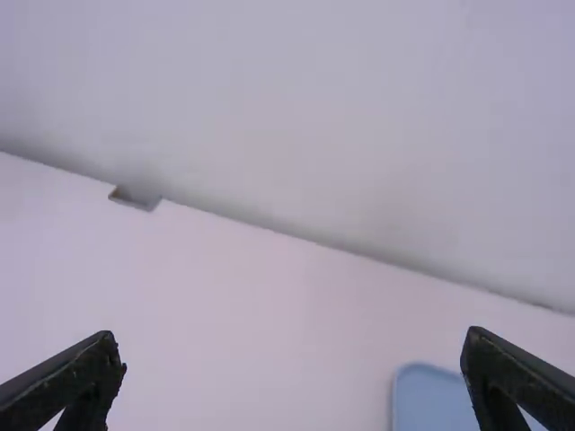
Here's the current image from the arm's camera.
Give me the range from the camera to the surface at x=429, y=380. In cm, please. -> 35.6 centimetres
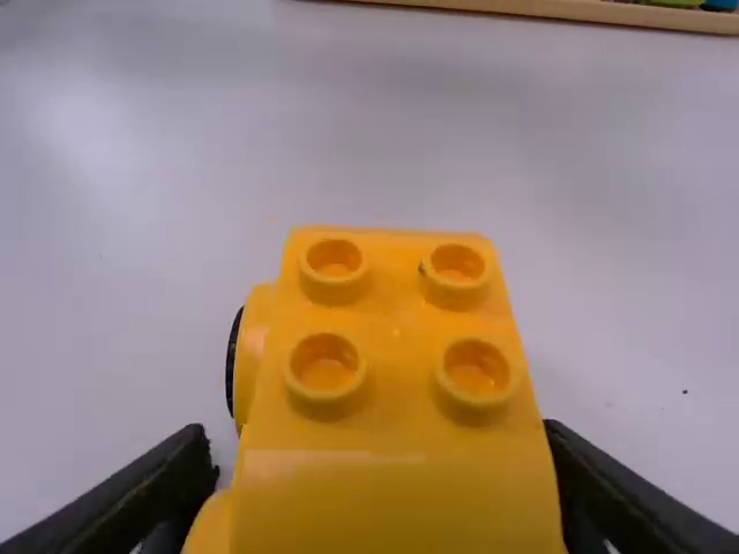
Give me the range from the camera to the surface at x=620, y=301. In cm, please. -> 14.3 centimetres
